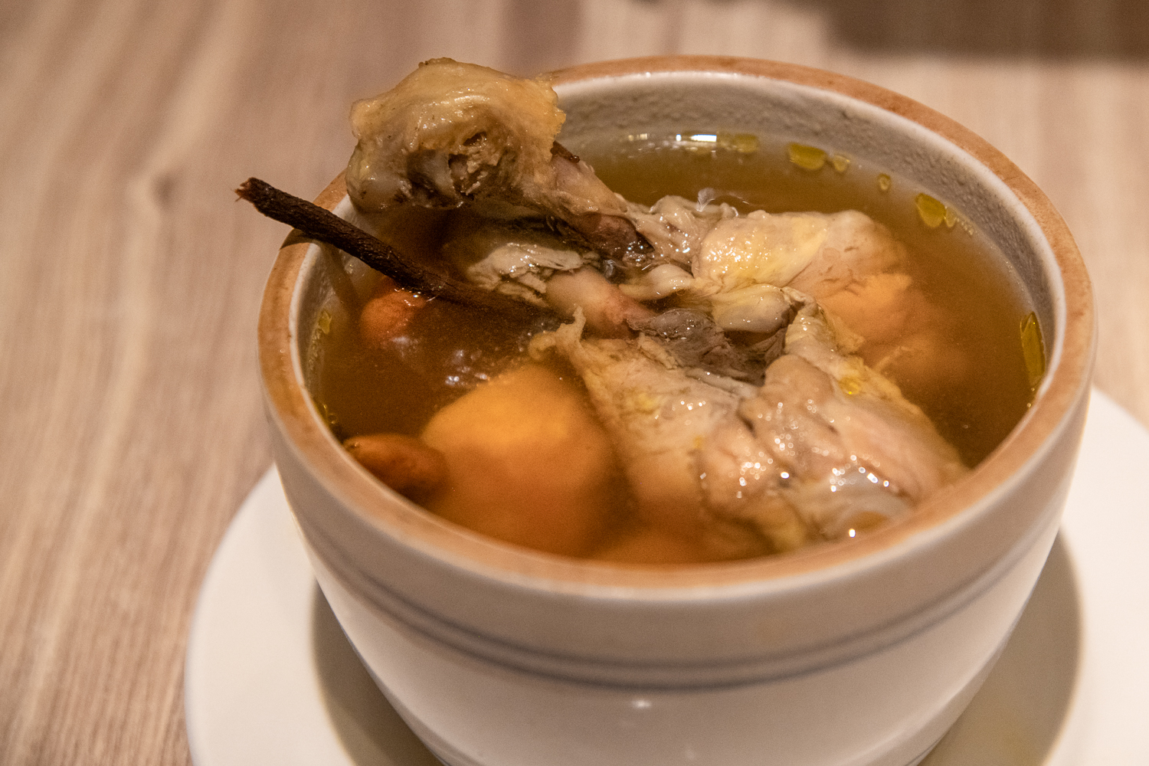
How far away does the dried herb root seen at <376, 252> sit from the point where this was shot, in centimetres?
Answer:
Roughly 23.3 cm.
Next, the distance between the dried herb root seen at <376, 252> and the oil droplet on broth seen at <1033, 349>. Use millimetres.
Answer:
Somewhere around 97 mm.
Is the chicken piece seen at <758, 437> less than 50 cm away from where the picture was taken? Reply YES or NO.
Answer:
YES.
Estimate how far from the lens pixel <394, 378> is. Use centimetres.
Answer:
That's 23.8 cm.
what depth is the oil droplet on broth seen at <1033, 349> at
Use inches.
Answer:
The depth is 8.8 in.
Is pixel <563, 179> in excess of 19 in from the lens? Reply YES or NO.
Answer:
NO.
